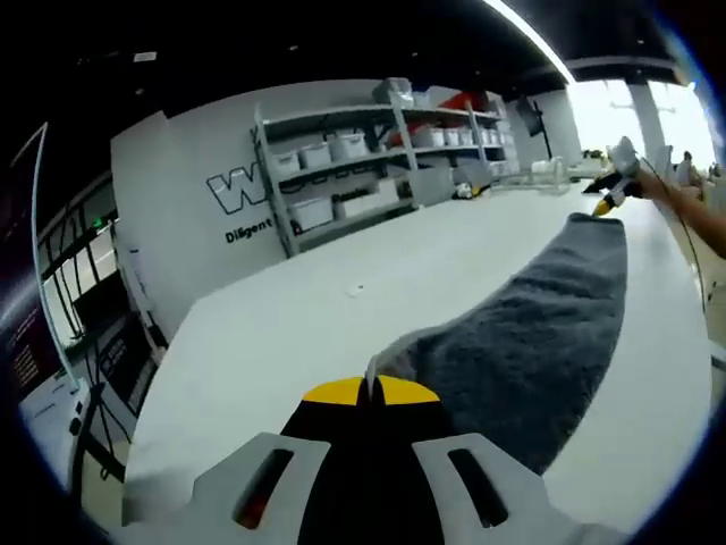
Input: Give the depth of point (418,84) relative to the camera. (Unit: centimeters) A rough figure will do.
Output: 315
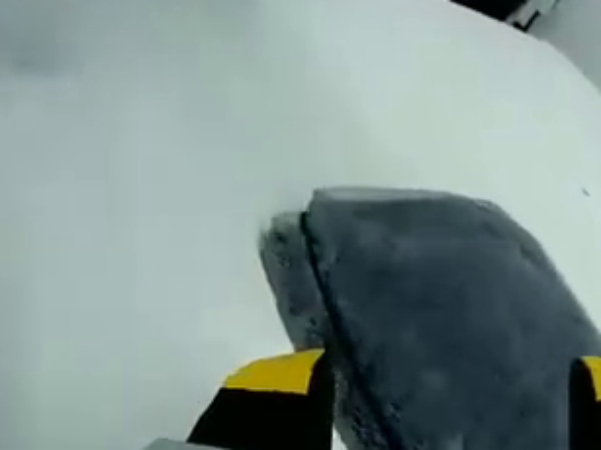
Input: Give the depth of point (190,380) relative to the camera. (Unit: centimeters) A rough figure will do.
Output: 15
